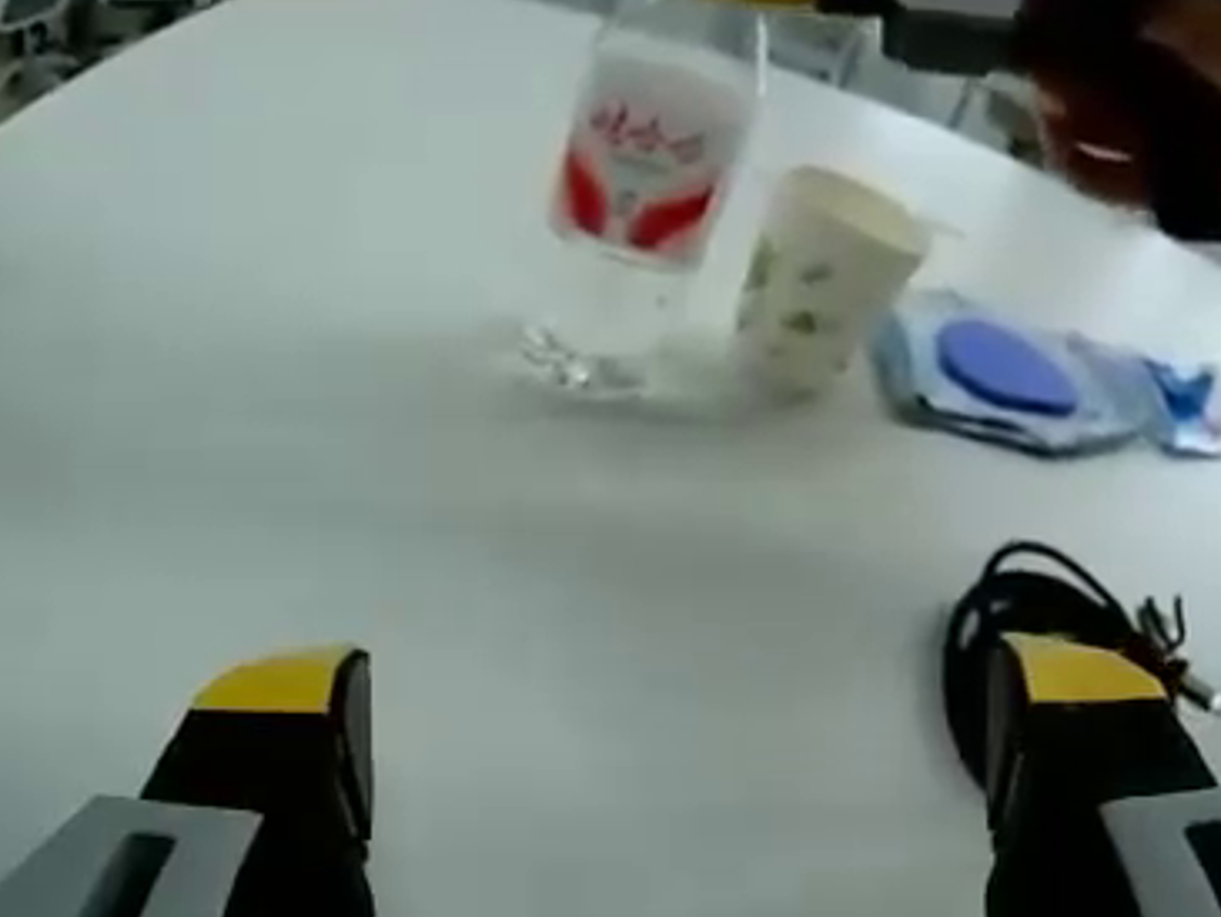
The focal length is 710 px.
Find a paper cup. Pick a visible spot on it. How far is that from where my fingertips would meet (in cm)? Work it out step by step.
Where the fingertips would meet: at (642, 628), depth ≈ 12.4 cm
Paper cup: at (821, 276), depth ≈ 26.3 cm
Forward = object depth - fingertip depth = 26.3 - 12.4 = 13.9 cm
Right of the fingertips ≈ 6.5 cm
Down from the fingertips ≈ -8.0 cm
Total distance = √(forward² + right² + down²) = √(13.9² + 6.5² + (-8.0)²) = 17.3 cm
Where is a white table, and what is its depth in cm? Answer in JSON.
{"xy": [286, 366], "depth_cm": 21.8}
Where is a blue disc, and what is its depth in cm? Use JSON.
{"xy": [1005, 366], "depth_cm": 37.1}
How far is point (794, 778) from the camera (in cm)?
15.5
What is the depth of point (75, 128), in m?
0.296
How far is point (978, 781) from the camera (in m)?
0.163
